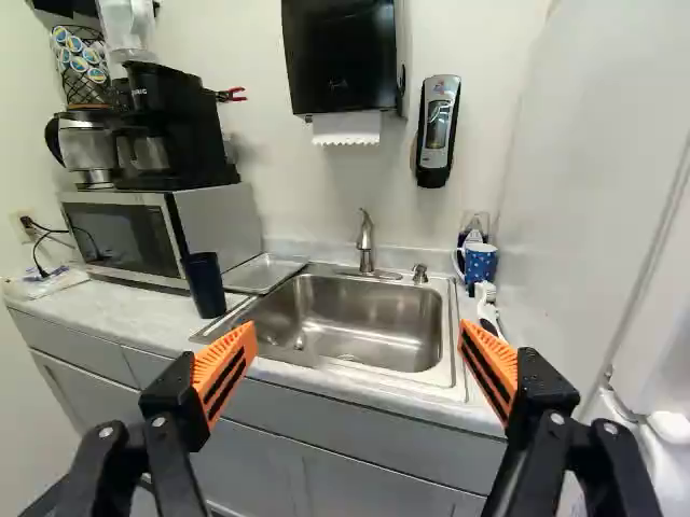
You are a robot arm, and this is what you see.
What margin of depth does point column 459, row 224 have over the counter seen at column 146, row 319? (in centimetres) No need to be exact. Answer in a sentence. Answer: With the counter seen at column 146, row 319 set to zero depth, point column 459, row 224 sits at 20 cm.
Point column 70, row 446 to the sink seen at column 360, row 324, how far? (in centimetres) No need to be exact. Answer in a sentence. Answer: The sink seen at column 360, row 324 lies at a distance from point column 70, row 446 of about 131 cm.
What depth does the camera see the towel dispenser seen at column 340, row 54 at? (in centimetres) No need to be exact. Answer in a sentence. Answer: The range from the camera to the towel dispenser seen at column 340, row 54 is 61 cm.
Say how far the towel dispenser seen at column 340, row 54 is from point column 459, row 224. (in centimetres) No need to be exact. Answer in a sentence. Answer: In the real scene, the towel dispenser seen at column 340, row 54 and point column 459, row 224 are separated by 60 cm, point to point.
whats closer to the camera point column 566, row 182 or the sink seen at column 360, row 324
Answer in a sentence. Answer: Checking point column 566, row 182 against the sink seen at column 360, row 324, the one with less depth is point column 566, row 182.
